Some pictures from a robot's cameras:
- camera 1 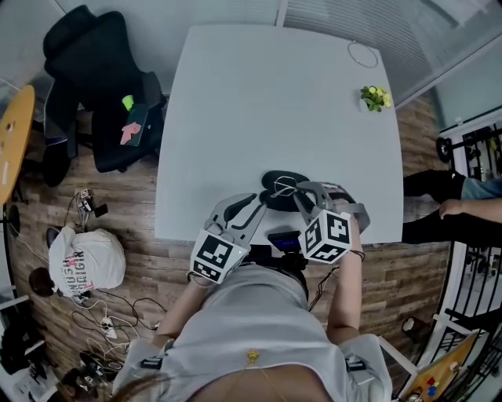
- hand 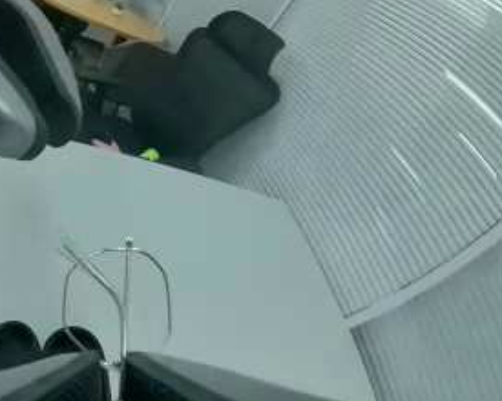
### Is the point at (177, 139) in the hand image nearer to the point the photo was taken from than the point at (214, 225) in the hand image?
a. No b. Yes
a

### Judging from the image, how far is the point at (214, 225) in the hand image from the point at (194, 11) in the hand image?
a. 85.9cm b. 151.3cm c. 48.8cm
b

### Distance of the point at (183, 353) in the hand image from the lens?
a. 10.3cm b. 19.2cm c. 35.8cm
c

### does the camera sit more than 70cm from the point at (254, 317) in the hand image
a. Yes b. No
b

